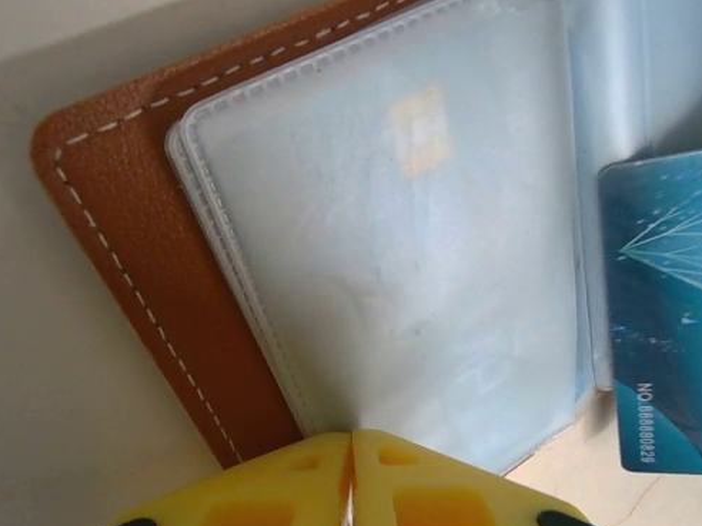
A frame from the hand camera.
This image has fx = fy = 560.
what depth is the spot at (544, 3) at
A rough figure will do. Don't use digits. -> Three inches
How far into the scene is the spot at (217, 151), counting from the camera? A rough figure will do. Don't use digits. -> Three inches
Can you tell if the spot at (67, 282) is more than 1 inch away from the camera? Return a boolean. -> True
If I'm looking through this camera, how far away is the spot at (415, 46)? A rough figure will do. Don't use digits. -> Three inches
